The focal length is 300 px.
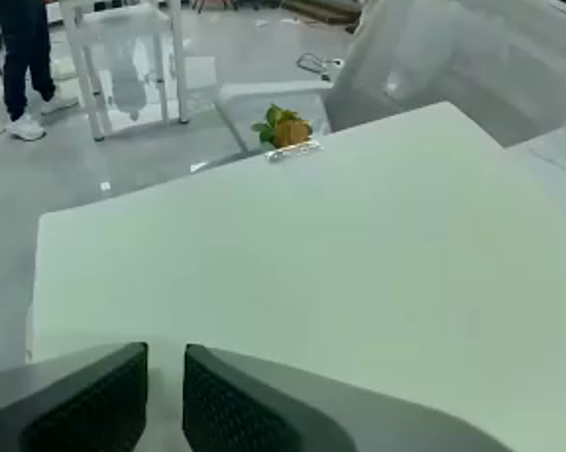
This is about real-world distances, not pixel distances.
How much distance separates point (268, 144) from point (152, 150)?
1.02 metres

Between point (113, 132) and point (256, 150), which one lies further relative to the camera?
point (113, 132)

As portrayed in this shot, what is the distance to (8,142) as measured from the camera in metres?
1.26

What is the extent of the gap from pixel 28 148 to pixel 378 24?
1807 mm

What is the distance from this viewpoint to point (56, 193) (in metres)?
1.10

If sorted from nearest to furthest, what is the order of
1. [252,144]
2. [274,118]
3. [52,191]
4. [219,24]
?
1. [274,118]
2. [252,144]
3. [52,191]
4. [219,24]

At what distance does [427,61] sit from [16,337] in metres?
1.34

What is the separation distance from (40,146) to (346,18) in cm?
424.2

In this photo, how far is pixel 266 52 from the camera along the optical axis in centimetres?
266.8

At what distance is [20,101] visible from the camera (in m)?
1.24

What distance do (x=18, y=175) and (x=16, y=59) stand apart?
0.72 meters

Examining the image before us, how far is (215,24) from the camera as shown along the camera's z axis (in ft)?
10.83

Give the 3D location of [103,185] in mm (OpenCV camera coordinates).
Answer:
(-816, -186, 1188)

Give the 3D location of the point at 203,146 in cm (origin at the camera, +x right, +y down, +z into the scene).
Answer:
(-40.2, -42.3, 149.9)

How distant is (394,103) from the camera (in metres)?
0.65

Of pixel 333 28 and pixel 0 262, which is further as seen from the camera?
pixel 333 28

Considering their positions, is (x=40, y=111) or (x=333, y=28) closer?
(x=40, y=111)

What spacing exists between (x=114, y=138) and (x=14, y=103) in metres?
0.74

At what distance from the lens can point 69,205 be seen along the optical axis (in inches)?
42.17

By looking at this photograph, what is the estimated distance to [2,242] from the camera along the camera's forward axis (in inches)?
33.96

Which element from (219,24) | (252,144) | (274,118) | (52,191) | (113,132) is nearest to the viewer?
(274,118)

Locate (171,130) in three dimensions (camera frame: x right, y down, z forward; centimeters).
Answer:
(-60.6, -55.0, 155.6)

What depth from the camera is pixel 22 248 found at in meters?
0.88
